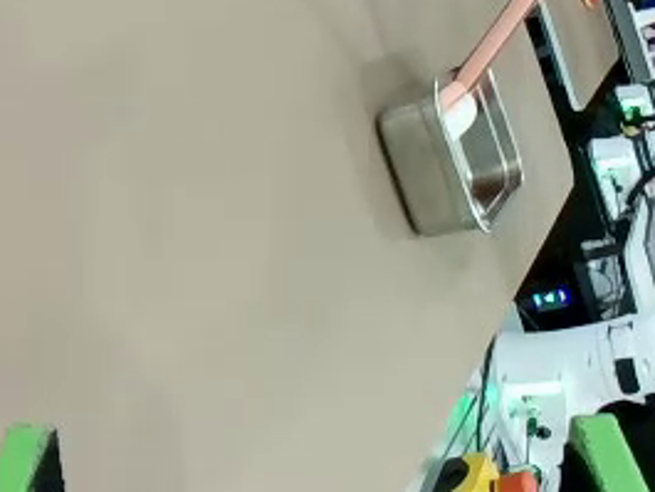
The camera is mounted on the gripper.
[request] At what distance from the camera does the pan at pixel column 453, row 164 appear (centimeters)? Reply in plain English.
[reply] Roughly 65.2 cm.
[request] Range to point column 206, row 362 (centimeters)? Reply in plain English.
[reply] That's 43.5 cm.
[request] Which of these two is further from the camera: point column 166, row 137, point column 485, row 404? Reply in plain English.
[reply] Probably point column 485, row 404.
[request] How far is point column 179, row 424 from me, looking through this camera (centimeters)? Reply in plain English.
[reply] Roughly 40.5 cm from the viewpoint.
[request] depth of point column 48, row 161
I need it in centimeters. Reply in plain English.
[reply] 36.9 cm or so.
